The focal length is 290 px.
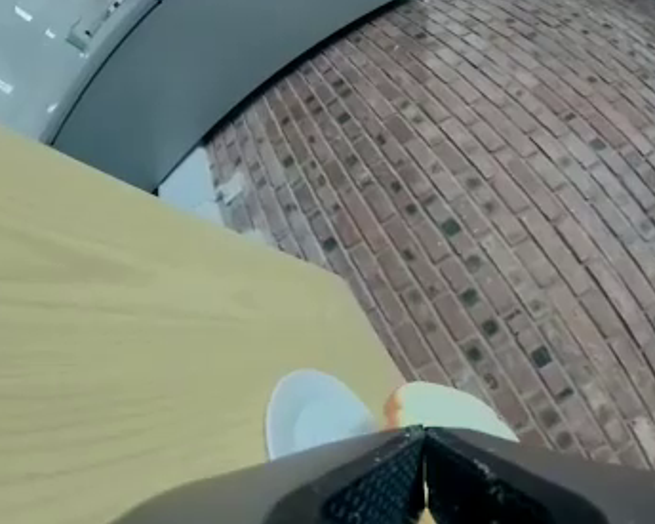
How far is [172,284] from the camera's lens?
22.2cm

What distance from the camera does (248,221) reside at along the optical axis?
1.057 meters

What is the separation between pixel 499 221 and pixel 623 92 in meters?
0.628

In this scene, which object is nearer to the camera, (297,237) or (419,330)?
(419,330)

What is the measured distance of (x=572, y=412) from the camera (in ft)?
1.410

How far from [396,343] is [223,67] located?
3.900ft

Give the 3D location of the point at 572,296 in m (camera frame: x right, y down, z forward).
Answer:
(0.545, 0.075, 0.490)

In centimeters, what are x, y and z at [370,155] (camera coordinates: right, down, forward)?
(12.0, -33.2, 86.9)

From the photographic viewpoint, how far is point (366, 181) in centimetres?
84.9

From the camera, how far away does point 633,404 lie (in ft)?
1.156

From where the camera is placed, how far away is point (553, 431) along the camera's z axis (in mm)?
442

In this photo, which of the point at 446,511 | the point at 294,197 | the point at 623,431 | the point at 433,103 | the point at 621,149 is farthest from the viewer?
the point at 294,197

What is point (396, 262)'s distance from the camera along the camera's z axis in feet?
2.415

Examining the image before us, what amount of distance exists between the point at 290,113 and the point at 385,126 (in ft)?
1.443

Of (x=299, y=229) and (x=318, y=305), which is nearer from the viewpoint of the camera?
(x=318, y=305)

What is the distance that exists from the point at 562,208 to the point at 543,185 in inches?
3.16

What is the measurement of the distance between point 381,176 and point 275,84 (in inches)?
31.16

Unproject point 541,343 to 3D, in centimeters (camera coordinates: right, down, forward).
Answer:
(46.9, 18.7, 50.5)

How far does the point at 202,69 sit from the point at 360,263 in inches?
38.30

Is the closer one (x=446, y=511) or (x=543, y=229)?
(x=446, y=511)

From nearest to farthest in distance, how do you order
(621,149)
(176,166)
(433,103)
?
1. (621,149)
2. (433,103)
3. (176,166)

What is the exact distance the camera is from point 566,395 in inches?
17.59

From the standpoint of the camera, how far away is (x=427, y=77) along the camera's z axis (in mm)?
851
